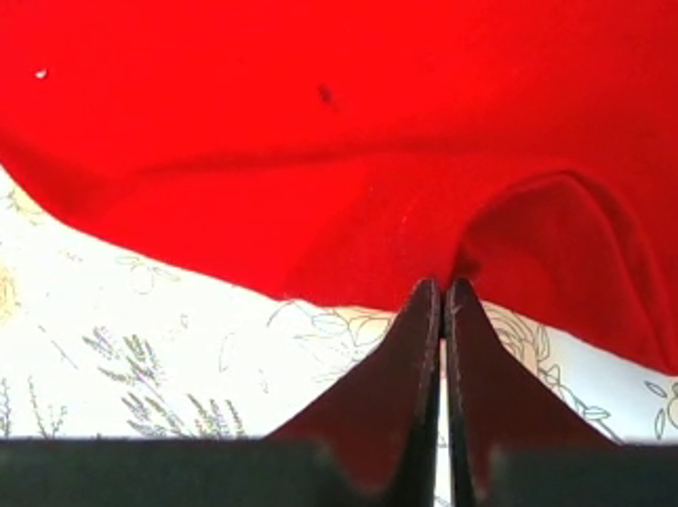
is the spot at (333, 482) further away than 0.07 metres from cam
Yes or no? no
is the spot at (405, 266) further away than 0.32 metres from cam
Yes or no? no
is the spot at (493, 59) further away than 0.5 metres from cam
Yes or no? no
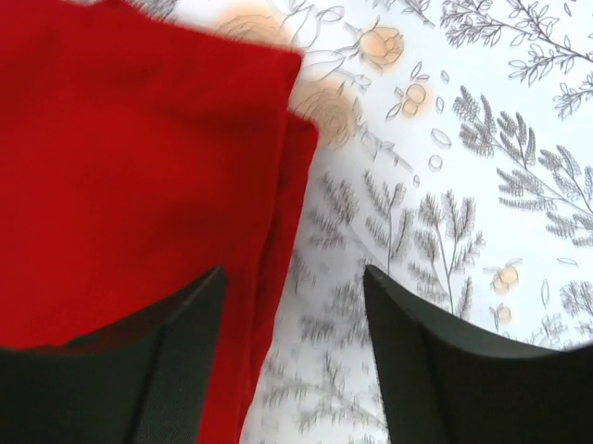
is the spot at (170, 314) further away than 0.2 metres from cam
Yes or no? no
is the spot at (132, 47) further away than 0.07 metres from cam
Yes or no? yes
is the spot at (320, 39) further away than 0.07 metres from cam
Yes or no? yes
